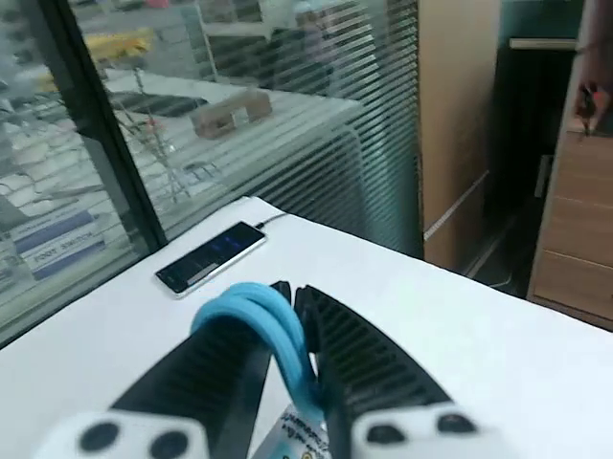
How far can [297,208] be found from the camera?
3.046ft

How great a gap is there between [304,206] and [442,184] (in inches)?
20.31

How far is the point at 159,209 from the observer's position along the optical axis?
2.356 feet

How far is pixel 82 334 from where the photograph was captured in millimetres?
553

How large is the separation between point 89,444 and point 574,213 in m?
1.250

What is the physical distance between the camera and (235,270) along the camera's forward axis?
60.4 cm

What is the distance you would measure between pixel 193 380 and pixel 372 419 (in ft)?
0.128

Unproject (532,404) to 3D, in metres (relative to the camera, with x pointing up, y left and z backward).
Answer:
(-0.167, -0.213, -0.404)

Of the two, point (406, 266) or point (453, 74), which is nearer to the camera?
point (406, 266)

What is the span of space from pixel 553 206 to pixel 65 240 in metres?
1.105

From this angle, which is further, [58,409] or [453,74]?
[453,74]

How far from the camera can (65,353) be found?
53.0 cm

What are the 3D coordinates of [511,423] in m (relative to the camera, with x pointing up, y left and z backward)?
(-0.180, -0.189, -0.393)

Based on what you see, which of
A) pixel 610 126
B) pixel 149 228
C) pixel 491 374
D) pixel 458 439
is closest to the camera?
pixel 458 439

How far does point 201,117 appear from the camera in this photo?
72.7 centimetres

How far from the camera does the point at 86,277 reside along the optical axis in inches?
27.05

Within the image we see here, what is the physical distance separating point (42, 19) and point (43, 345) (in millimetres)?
408

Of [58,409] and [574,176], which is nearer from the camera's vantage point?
[58,409]

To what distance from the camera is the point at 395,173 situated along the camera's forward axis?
1.127 meters

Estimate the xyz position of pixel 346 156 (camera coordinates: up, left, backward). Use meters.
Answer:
(0.156, -0.100, -0.991)

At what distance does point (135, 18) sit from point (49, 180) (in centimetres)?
25.7

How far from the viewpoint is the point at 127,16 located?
60.0 centimetres

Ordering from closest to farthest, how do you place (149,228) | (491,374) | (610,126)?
(491,374) < (149,228) < (610,126)
